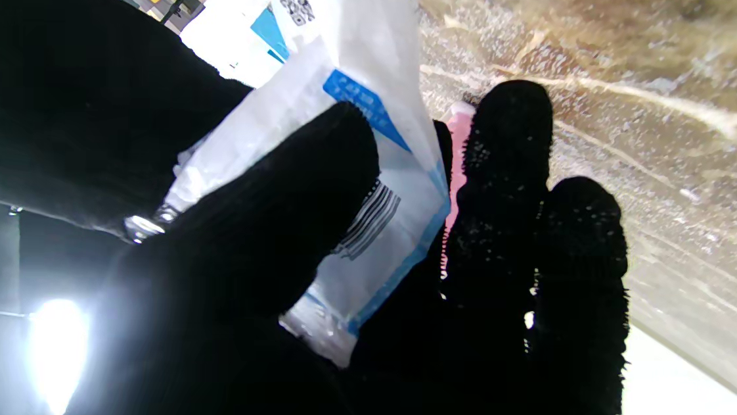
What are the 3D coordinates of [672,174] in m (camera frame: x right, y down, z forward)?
(0.107, -0.012, 0.127)

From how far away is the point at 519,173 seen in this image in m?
0.091

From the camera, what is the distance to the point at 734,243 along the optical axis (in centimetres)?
13.6

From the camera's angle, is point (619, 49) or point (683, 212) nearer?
point (619, 49)

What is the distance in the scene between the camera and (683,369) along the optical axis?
434 mm

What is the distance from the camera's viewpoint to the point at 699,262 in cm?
17.0

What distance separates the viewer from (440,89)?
20.6cm

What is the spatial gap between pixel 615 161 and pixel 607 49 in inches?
2.43

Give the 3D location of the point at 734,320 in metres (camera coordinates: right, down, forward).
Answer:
(0.204, 0.063, 0.199)

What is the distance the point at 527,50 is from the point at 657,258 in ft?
0.509

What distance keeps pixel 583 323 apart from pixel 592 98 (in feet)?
0.243

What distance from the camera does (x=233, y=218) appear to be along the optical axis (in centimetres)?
6.8

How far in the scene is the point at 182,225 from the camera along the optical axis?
6.7 centimetres

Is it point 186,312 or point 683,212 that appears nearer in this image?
point 186,312

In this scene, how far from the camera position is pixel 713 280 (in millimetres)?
177

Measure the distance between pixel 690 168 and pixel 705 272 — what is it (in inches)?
3.65

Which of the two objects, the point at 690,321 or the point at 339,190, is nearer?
the point at 339,190
